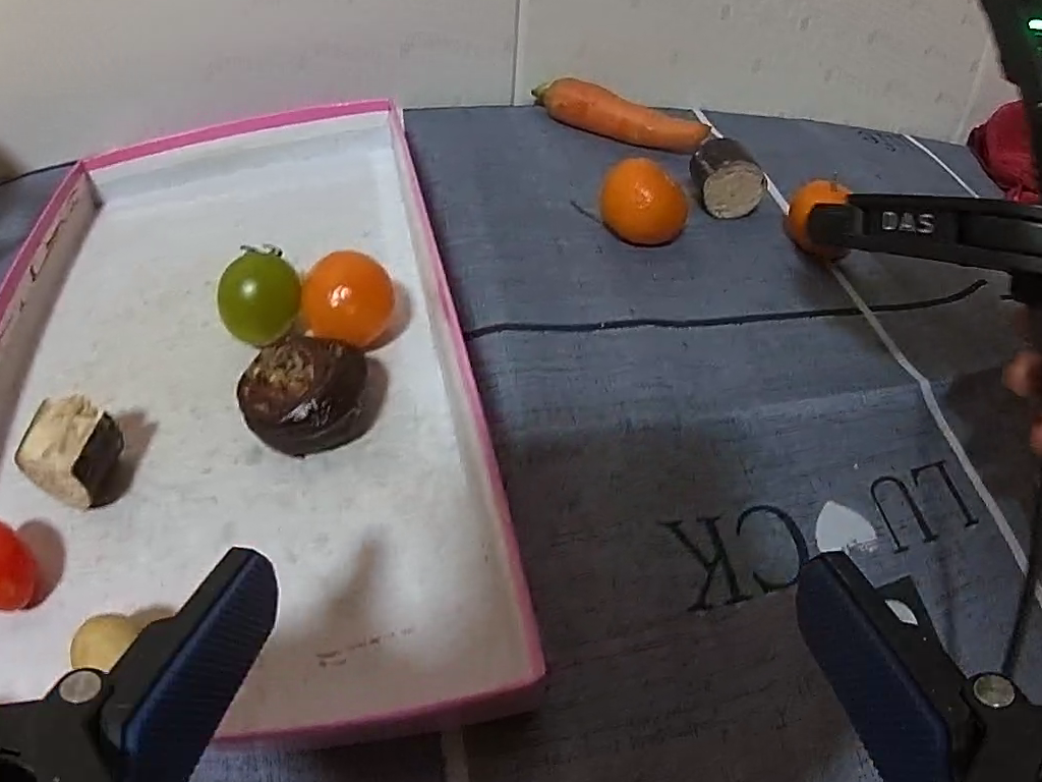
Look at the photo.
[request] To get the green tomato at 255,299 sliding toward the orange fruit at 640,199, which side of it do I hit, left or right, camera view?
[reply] left
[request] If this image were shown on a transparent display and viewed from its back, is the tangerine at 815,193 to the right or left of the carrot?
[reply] left
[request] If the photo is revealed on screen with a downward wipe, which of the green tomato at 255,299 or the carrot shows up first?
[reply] the carrot
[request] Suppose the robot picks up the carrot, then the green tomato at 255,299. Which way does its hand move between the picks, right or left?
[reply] left
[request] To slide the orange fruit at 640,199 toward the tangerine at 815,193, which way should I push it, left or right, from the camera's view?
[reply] right
